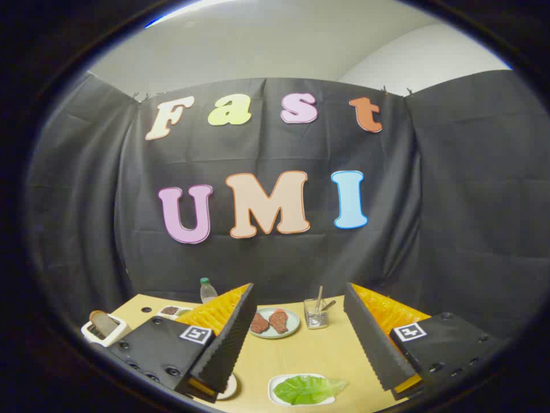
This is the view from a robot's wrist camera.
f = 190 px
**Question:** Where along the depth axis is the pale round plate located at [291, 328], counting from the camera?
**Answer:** Around 0.515 meters

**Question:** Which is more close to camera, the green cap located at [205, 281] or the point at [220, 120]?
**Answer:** The green cap located at [205, 281]

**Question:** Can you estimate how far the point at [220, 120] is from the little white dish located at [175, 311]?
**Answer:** Around 1.000 meters

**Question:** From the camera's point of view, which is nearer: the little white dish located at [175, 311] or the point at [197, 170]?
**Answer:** The little white dish located at [175, 311]

